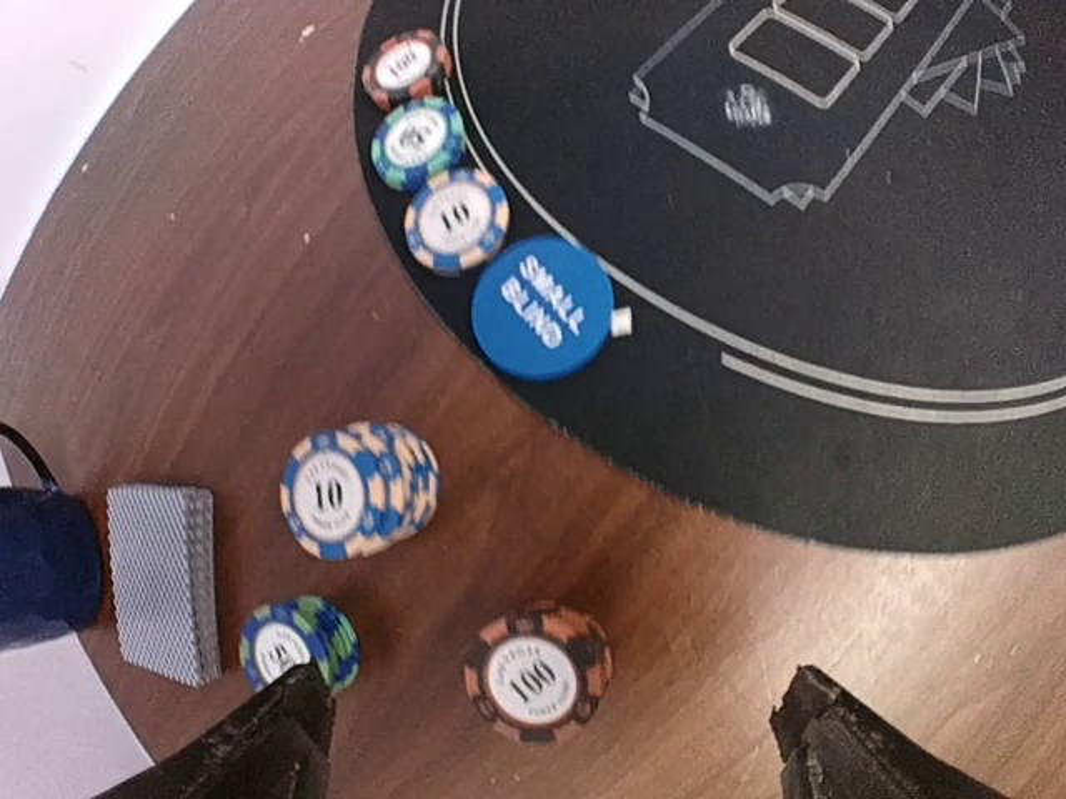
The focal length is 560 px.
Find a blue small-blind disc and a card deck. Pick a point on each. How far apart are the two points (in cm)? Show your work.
Blue small-blind disc: at (545, 310), depth ≈ 18.3 cm
Card deck: at (164, 580), depth ≈ 19.9 cm
Difference across the image ≈ 19.8 cm
Depth difference = 19.9 − 18.3 = 1.6 cm
Distance = √(difference across the image² + depth difference²) = √(19.8² + 1.6²) = 19.9 cm
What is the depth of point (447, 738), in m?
0.181
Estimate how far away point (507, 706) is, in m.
0.144
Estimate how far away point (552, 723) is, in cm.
14.2
